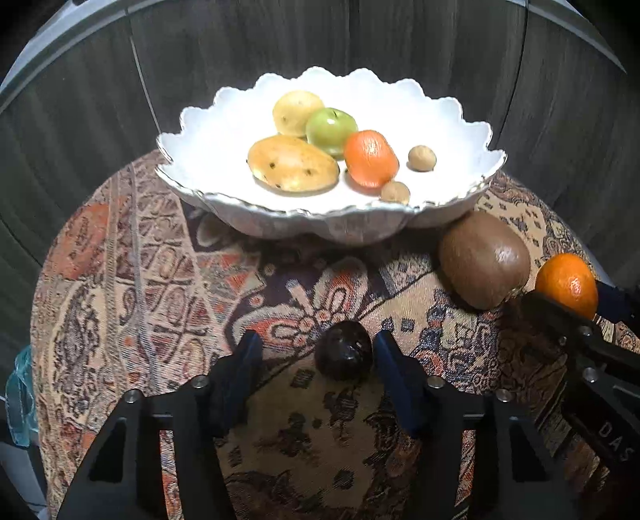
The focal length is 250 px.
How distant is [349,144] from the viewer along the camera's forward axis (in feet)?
0.533

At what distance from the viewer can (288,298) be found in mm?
143

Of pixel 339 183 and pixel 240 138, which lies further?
pixel 240 138

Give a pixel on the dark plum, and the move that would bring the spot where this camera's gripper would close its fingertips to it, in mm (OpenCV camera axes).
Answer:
(344,354), offset (12, 2, -25)

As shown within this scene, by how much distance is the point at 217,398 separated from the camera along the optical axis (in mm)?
69

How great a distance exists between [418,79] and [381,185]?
0.365 m

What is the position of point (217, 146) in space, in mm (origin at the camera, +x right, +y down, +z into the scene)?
(-95, -120, 199)

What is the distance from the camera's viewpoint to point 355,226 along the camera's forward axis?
0.103m

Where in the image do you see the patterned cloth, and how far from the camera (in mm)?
(120,260), 162 mm

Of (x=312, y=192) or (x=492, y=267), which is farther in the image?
(x=312, y=192)

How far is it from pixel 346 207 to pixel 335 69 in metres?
0.565

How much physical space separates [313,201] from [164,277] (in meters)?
0.124

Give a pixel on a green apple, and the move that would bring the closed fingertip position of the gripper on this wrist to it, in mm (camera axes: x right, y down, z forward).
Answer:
(331, 126), offset (12, -158, 52)

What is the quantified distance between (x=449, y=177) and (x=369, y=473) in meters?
0.215

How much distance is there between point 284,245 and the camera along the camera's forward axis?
0.165 m

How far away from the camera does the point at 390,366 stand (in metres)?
0.091

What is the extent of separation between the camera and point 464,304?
0.136 m

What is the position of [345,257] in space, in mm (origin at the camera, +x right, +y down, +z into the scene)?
(18, -9, 158)

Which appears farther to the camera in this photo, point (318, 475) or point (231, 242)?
point (231, 242)

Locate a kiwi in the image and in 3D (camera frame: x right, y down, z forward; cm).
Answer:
[484, 260], at (8.8, -0.6, 10.8)

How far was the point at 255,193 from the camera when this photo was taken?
18.0 centimetres
